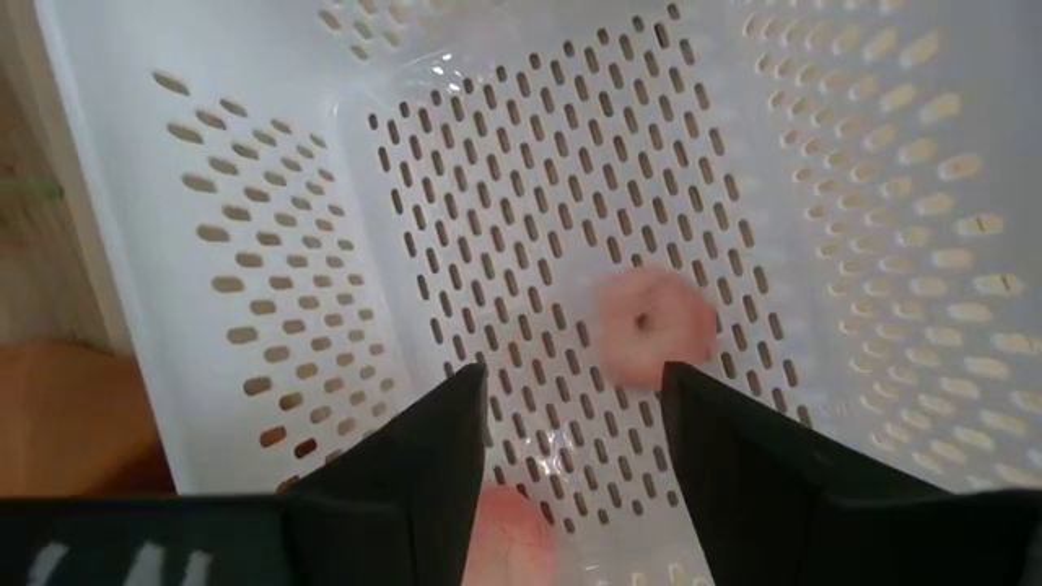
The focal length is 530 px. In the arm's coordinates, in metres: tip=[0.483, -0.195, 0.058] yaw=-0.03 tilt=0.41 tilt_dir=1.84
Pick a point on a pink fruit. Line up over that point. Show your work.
Pink fruit: at (656, 314)
Where the gripper would land: (589, 360)
Error right in the picture ≈ 0.020 m
Error up in the picture ≈ 0.014 m
Picture right, in the arm's axes = (cos(yaw), sin(yaw)) = (cos(-0.03), sin(-0.03)) = (1.000, -0.030)
Picture up, in the arm's axes = (-sin(yaw), cos(yaw)) = (0.030, 1.000)
Move = error right * picture right + error up * picture up = 0.020 * (1.000, -0.030) + 0.014 * (0.030, 1.000) = (0.020, 0.013) m
New position = tip + move = (0.483, -0.195) + (0.020, 0.013) = (0.503, -0.182) m
Distance to move = sqrt(0.020^2 + 0.013^2) = 0.024 m
Lined up before moving (within 0.02 m)? 0.024 >= 0.02, so no
